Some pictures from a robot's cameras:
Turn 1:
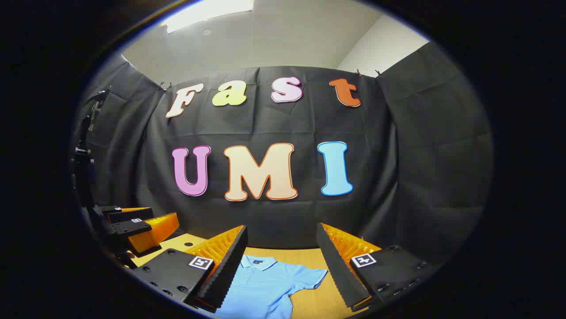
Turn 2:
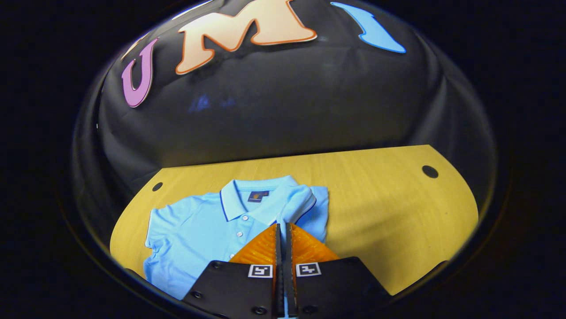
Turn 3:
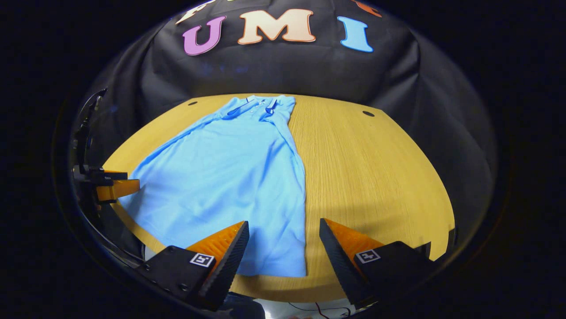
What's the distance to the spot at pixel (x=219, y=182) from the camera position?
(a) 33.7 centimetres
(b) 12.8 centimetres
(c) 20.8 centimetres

c

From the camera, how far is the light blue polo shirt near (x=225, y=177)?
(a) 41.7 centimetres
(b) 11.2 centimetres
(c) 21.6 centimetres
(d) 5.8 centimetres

c

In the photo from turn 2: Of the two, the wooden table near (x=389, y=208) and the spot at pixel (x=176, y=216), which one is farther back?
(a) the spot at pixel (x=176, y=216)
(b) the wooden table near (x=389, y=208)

a

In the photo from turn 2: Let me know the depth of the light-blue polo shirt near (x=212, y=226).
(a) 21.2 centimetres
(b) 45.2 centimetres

a

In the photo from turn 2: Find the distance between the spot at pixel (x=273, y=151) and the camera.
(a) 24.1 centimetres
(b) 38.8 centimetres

b

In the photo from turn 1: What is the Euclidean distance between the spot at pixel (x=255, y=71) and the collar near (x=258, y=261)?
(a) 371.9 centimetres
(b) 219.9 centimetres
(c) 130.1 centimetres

c

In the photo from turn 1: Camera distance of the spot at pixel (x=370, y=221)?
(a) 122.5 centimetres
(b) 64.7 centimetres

b

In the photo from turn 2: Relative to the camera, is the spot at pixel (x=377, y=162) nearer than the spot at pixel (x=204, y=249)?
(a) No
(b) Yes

a

